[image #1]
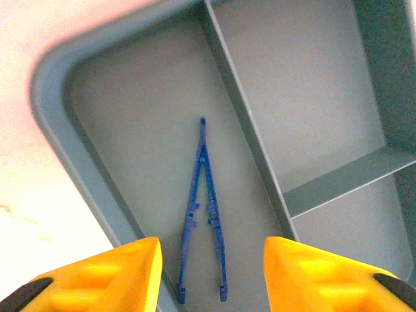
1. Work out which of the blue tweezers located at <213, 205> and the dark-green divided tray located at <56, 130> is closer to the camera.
the dark-green divided tray
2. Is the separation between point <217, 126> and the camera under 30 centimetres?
yes
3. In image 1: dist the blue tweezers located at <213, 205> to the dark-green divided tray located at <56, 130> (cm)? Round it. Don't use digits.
eight centimetres
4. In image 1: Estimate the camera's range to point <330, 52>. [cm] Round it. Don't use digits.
thirteen centimetres
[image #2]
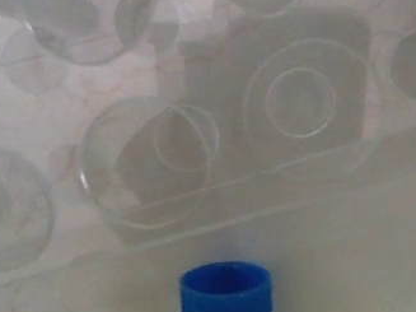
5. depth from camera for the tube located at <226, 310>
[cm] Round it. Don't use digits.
eight centimetres
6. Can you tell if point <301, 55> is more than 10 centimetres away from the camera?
no
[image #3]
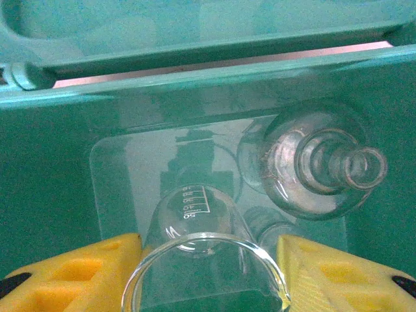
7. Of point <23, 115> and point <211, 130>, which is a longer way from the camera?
point <211, 130>
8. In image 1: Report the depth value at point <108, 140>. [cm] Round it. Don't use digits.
thirteen centimetres
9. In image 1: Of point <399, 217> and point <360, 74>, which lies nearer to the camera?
point <360, 74>
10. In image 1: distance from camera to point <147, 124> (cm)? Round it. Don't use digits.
thirteen centimetres
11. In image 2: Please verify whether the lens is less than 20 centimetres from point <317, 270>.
yes
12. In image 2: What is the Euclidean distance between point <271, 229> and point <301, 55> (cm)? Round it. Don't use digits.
three centimetres
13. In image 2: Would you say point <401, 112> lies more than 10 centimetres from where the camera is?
no
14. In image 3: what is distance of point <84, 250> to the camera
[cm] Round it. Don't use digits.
eight centimetres
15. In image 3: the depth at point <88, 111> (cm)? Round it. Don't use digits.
eleven centimetres
